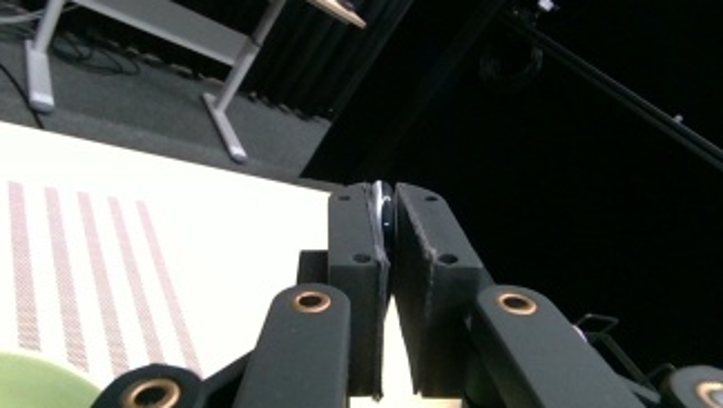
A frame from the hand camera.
- So is the spot at (306,331) further from the camera than 3 cm, would you say?
- yes
- From the camera, how far is the spot at (213,5)?
- 207 cm or so.
- Note to self: check how much farther the spot at (438,23) is from the camera than the spot at (135,364).
- Roughly 135 cm farther from the camera.
- In terms of distance from the camera, does the spot at (489,59) exceed the spot at (701,261)?
- yes
- Give the depth of the spot at (81,232) relative to the camera.
- Approximately 33 cm.
